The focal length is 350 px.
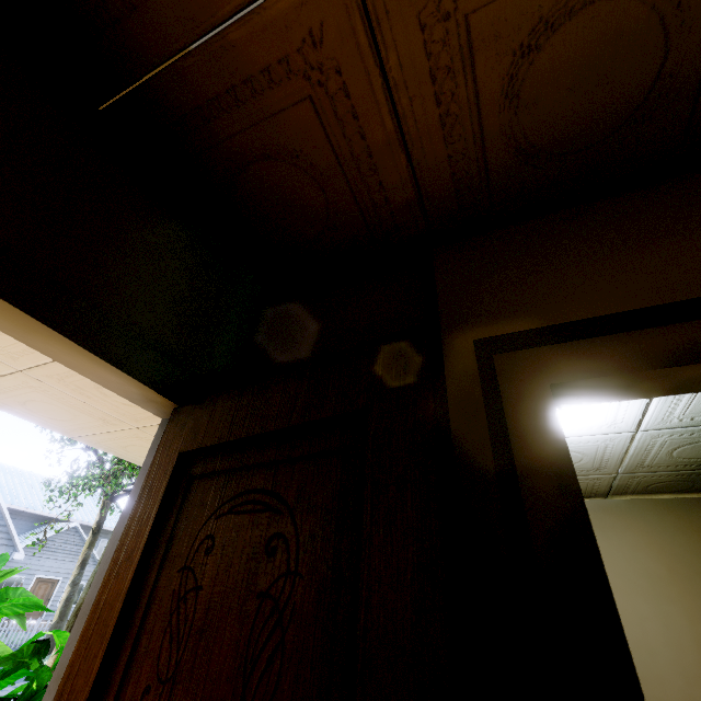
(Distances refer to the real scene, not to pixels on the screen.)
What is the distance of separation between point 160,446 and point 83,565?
854 inches

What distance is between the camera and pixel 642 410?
2334 millimetres

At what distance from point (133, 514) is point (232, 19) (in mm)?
1396

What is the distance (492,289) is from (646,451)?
2.78 metres

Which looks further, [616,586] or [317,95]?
[616,586]

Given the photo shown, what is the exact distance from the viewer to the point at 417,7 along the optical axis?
0.87m

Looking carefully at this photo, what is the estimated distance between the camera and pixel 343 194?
1274 mm

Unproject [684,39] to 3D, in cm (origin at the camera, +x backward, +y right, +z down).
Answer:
(-88, 84, -78)

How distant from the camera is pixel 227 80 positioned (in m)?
1.02

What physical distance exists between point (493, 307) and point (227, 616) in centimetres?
104

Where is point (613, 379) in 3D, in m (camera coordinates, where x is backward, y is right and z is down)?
(-0.89, 0.67, 0.07)

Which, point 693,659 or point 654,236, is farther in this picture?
point 693,659

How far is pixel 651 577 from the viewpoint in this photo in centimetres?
346

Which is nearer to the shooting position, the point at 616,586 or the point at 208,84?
the point at 208,84

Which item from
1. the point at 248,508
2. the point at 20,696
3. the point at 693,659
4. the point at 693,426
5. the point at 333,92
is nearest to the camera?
the point at 248,508

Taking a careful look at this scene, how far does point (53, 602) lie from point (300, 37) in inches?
1324

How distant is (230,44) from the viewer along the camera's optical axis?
953 mm

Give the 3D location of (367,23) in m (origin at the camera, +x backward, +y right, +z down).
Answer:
(-0.90, 0.04, -0.84)

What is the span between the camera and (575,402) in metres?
1.00

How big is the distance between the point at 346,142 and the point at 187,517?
47.1 inches

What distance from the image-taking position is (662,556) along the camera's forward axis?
3508 mm

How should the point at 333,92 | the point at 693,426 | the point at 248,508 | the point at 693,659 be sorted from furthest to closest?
the point at 693,659
the point at 693,426
the point at 333,92
the point at 248,508

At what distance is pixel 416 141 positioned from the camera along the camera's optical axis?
1.11 meters
